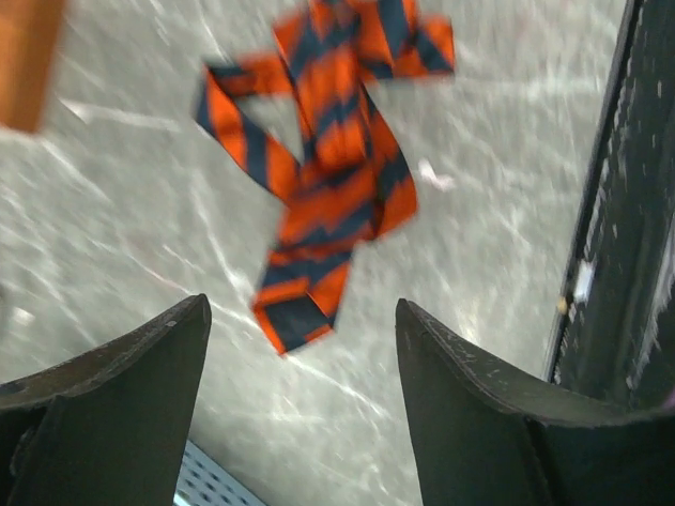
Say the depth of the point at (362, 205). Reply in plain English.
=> From the lens, the point at (362, 205) is about 0.335 metres away.
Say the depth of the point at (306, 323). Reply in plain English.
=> From the lens, the point at (306, 323) is about 0.375 metres away.
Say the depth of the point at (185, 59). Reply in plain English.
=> From the lens, the point at (185, 59) is about 0.372 metres away.
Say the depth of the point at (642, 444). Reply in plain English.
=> From the lens, the point at (642, 444) is about 0.042 metres away.
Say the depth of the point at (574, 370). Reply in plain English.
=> From the lens, the point at (574, 370) is about 0.380 metres away.
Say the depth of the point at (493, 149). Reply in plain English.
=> From the lens, the point at (493, 149) is about 0.377 metres away.
